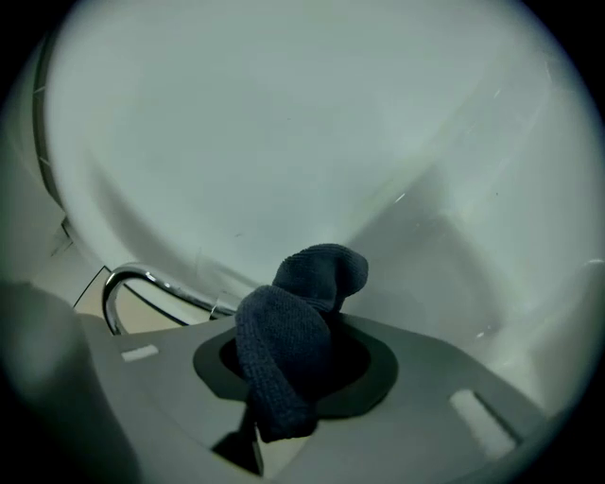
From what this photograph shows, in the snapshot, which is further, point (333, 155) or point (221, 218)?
point (221, 218)

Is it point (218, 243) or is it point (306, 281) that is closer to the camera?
point (306, 281)

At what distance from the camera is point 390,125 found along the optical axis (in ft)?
0.261

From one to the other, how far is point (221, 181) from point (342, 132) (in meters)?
0.119

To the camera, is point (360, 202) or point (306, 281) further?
point (360, 202)

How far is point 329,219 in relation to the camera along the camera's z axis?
137 millimetres

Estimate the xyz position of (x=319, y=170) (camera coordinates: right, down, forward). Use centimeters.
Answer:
(1.6, -5.6, 11.1)

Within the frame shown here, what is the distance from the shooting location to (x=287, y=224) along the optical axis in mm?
147

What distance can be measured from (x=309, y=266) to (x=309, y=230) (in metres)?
0.060

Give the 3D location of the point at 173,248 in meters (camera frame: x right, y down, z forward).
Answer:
(-0.234, 0.019, 0.213)

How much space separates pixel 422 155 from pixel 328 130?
0.081 m

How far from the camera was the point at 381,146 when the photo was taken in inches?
3.56

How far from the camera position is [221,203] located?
142mm

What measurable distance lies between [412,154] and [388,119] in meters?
0.035

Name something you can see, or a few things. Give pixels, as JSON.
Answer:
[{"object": "cloth", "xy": [280, 369]}, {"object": "spout", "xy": [164, 284]}]

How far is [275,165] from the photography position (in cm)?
11.3

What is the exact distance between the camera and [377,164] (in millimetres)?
99

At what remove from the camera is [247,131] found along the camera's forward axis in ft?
0.321
